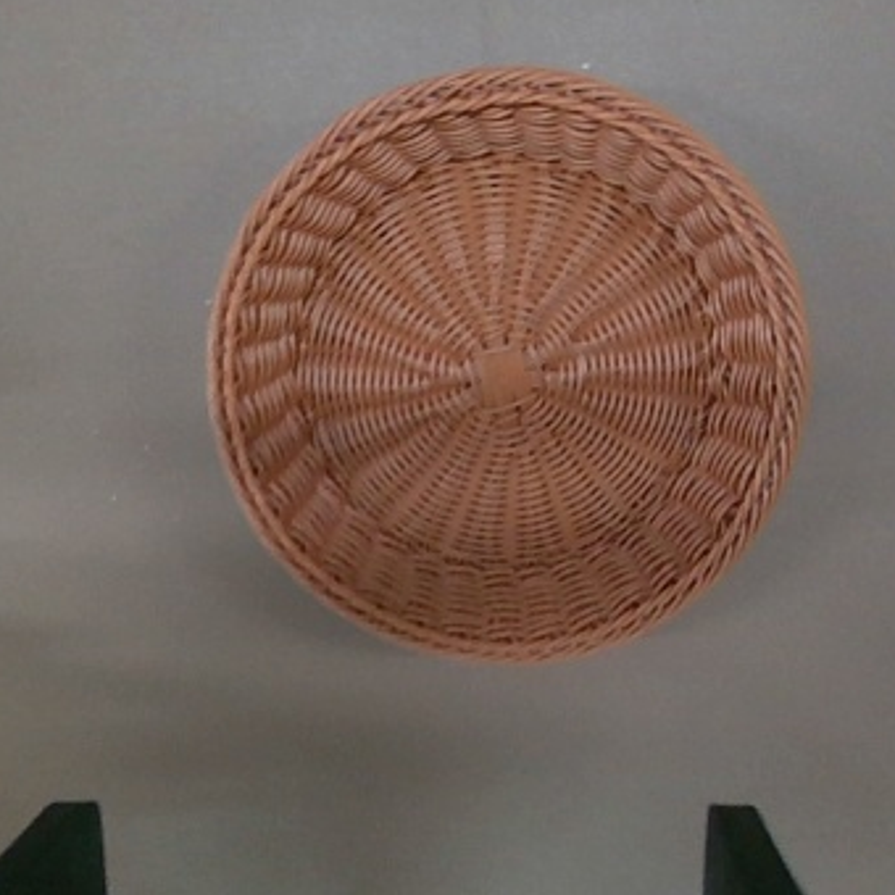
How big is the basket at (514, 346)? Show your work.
Physical span ~ 28.7 cm
Edge pixels: (211, 364), (806, 364)
Span in pixels = 806 - 211 = 595 px
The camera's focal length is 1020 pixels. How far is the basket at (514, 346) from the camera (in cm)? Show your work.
Depth = focal length * physical span / span in pixels = 1020 * 28.7 / 595 = 49.2 cm
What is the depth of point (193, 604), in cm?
59.2
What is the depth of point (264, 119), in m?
0.516
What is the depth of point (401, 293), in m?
0.529
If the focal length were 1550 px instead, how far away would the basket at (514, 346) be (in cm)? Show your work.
Depth = focal length * physical span / span in pixels = 1550 * 28.7 / 595 = 74.8 cm
